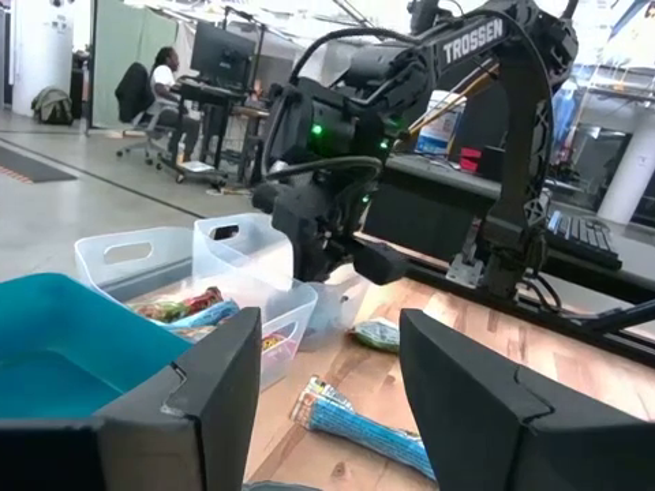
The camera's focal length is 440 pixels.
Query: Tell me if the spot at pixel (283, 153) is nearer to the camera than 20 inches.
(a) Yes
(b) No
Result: a
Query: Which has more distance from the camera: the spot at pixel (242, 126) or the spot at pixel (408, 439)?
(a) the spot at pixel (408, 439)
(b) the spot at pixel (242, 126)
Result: b
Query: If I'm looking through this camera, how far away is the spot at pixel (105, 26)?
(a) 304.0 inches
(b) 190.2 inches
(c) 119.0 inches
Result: b
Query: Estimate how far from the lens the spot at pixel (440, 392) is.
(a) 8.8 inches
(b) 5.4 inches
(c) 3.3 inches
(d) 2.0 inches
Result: c
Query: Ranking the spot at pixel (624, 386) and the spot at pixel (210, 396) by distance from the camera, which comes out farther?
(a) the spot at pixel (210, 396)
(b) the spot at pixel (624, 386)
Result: b
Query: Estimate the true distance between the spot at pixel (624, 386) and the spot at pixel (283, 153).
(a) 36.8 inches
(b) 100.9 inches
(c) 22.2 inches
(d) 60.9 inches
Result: c
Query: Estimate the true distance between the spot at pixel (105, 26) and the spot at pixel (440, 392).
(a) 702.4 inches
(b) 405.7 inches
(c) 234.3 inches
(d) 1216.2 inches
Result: c
